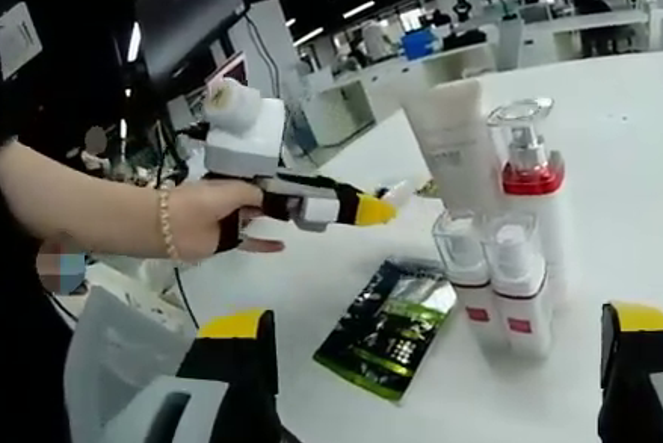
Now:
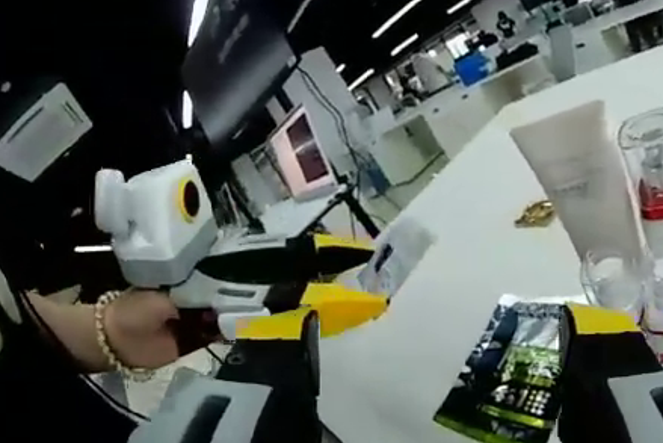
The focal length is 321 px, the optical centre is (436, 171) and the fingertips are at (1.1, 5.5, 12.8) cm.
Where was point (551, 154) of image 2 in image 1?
[432, 124]
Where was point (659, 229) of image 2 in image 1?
[518, 203]
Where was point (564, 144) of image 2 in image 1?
[442, 115]
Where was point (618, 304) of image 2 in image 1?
[468, 261]
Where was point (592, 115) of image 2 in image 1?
[470, 94]
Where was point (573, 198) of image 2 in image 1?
[444, 165]
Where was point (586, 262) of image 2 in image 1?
[442, 218]
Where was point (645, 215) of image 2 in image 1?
[506, 189]
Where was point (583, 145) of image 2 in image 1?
[459, 119]
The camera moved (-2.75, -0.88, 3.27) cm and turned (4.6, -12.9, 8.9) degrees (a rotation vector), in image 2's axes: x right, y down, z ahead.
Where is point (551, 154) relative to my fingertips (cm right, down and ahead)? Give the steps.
Match in image 1: (432, 124)
Lens distortion: too large to triangulate
Estimated depth ≈ 17.8 cm
Right of the camera ≈ 6.7 cm
Down from the camera ≈ -1.0 cm
Offset = (right, down, depth) − fingertips = (6.7, -1.0, 17.8) − (1.1, 5.5, 12.8) = (5.6, -6.5, 5.0) cm
Between the fingers? no
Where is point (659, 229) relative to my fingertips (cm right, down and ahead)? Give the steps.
Match in image 1: (518, 203)
Lens distortion: too large to triangulate
Estimated depth ≈ 14.4 cm
Right of the camera ≈ 12.3 cm
Down from the camera ≈ 3.2 cm
Offset = (right, down, depth) − fingertips = (12.3, 3.2, 14.4) − (1.1, 5.5, 12.8) = (11.2, -2.3, 1.6) cm
Between the fingers? no
